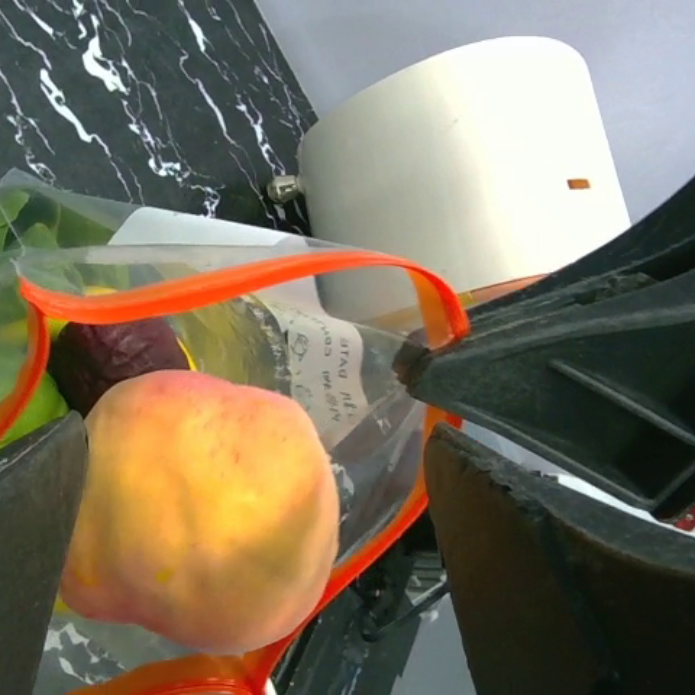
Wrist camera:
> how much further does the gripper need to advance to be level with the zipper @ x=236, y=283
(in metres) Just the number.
0.026
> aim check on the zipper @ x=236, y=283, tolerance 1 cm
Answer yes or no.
No.
